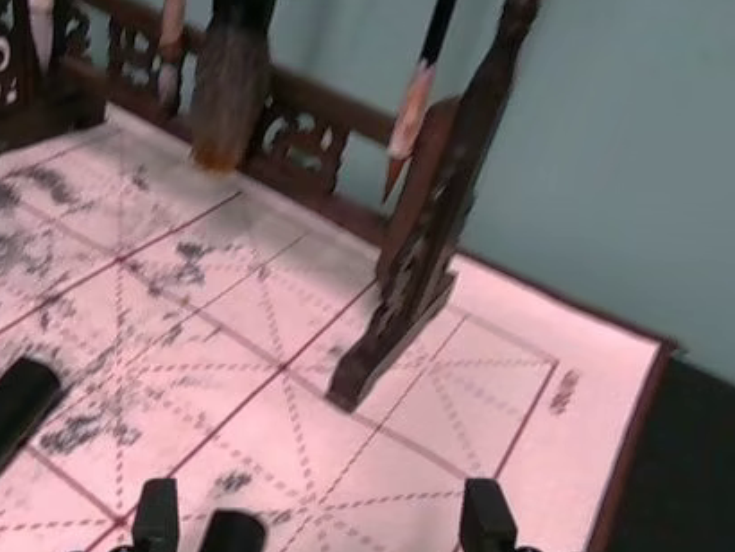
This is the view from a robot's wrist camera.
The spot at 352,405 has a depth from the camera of 0.296 m.
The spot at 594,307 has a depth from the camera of 0.391 m.
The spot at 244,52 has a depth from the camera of 0.275 m.
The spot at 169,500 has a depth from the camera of 0.152 m.
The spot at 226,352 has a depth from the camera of 0.306 m.
